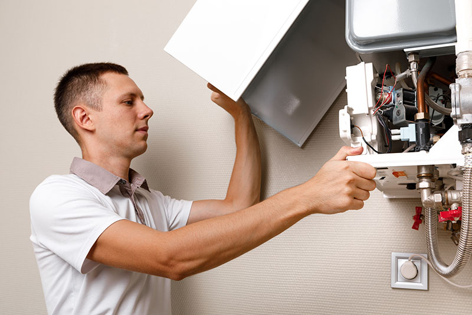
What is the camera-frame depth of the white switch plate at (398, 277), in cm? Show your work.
Opposite edges: (409, 252), (409, 289)
Physical size across the line of sight ≈ 9.7 cm
Size in the image = 289 − 252 = 37 px
Focal length ≈ 440 px
Distance = focal length × physical size / size in the image = 440 × 9.7 / 37 = 115.4 cm
